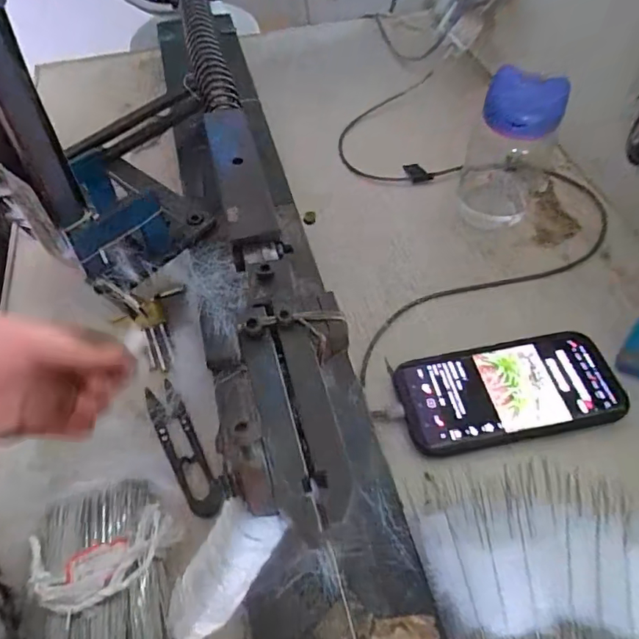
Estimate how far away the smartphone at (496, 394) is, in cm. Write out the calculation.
Edge pixels: (404, 420), (616, 377)
Physical size across the line of sight ≈ 17.1 cm
Size in the image = √((616 - 404)² + (420 - 377)²) = 216 px
Focal length ≈ 500 px
Depth = focal length · physical size / size in the image = 500 · 17.1 / 216 = 39.6 cm
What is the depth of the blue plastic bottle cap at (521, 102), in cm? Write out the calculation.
Edge pixels: (485, 96), (565, 113)
Physical size across the line of sight ≈ 7.0 cm
Size in the image = √((565 - 485)² + (113 - 96)²) = 82 px
Depth = focal length · physical size / size in the image = 500 · 7.0 / 82 = 42.7 cm
